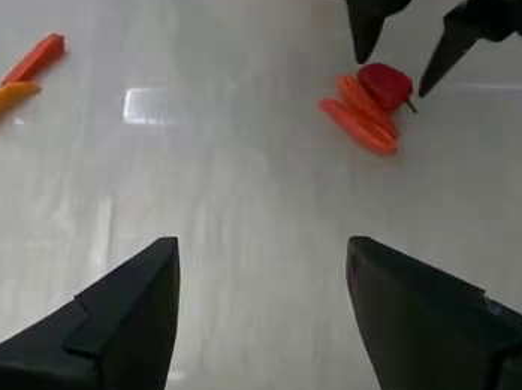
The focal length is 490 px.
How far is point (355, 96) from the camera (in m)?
0.323
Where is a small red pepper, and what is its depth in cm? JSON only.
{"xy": [386, 82], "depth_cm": 32.0}
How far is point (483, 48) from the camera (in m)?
0.358
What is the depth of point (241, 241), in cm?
29.6
